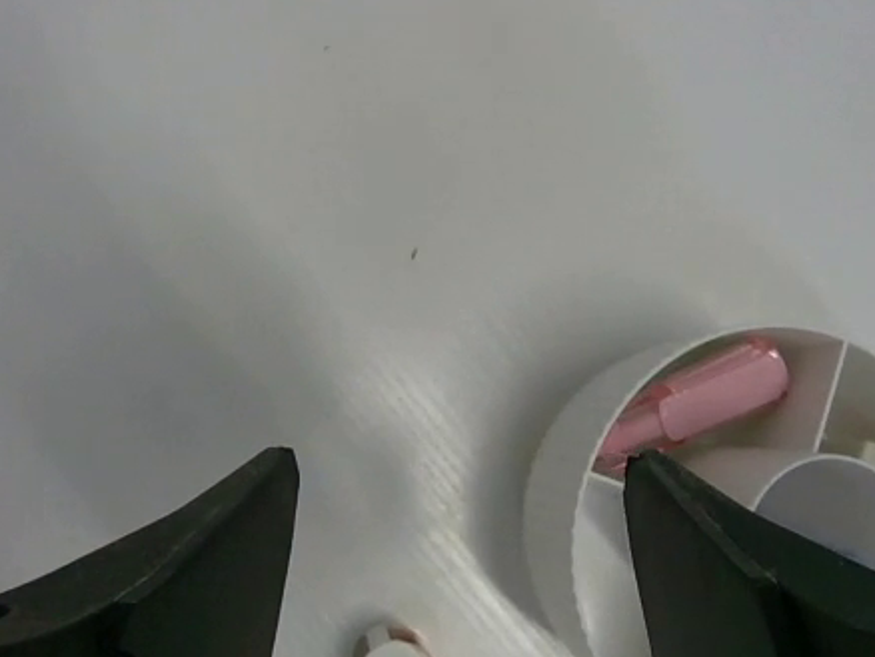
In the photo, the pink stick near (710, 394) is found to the right of the gripper.
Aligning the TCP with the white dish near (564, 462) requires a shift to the right.
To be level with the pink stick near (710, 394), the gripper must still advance 0.090 m.
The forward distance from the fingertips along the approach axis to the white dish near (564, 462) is 0.066 m.
